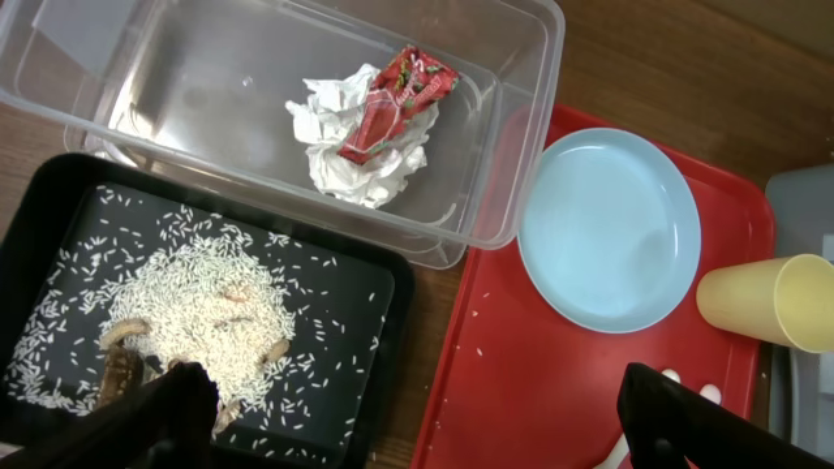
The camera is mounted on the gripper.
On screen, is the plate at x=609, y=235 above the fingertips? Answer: yes
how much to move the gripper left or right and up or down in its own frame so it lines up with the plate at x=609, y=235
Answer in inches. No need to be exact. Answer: right 7; down 4
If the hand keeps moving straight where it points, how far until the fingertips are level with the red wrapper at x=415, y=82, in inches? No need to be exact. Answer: 12
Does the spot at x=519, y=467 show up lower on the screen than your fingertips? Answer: yes
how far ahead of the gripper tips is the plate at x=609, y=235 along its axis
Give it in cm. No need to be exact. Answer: 28
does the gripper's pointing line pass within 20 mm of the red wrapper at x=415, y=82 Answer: no
